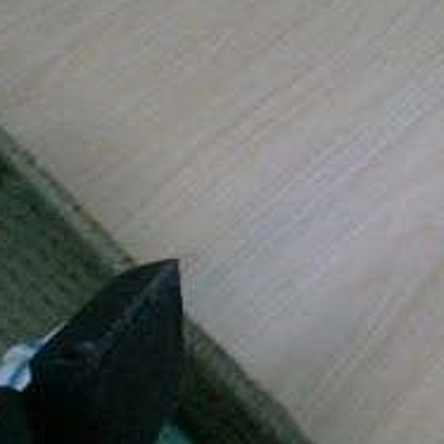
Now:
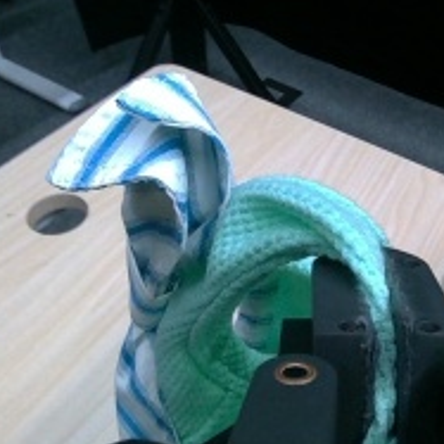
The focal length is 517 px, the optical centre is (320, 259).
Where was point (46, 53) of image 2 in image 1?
out of view
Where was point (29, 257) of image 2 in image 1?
out of view
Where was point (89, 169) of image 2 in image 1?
moved
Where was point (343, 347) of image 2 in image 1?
on the gripper
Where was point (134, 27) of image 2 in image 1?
out of view
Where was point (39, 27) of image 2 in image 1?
out of view
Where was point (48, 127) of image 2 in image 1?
out of view
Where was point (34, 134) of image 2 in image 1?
out of view
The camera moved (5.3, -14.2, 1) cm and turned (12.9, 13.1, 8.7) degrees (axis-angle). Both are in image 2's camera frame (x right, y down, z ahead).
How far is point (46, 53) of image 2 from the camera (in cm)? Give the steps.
Match in image 1: out of view, so can't triangulate
Depth ~ 177.2 cm
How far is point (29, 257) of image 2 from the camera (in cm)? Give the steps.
Match in image 1: out of view, so can't triangulate
Depth ~ 41.0 cm
